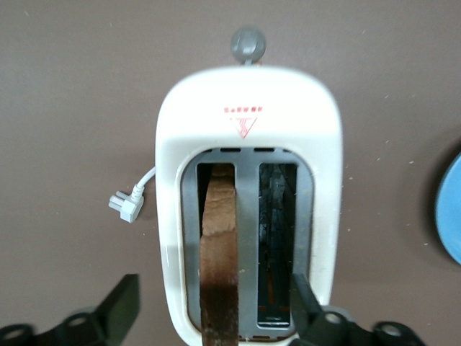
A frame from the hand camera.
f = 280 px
To reach the blue plate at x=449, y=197, how far do I go left or right, up or down, forward or back in cm?
right: 27 cm, up: 2 cm, forward: 17 cm
